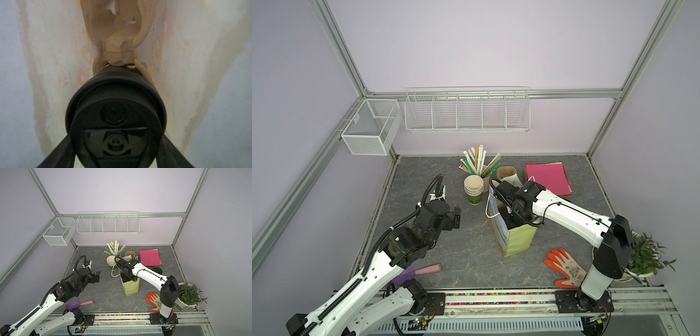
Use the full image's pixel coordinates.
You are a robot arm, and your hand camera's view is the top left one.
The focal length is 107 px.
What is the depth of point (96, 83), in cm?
7.4
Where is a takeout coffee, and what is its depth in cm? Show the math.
Position in the image: (116, 115)
Endpoints: (65, 119), (166, 119)
Size in the image = 166 − 65 = 101 px
Physical size ≈ 7.3 cm
Distance from the camera = focal length × physical size ÷ size in the image = 107 × 7.3 ÷ 101 = 7.7 cm
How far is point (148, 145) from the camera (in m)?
0.078
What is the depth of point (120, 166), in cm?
8.4
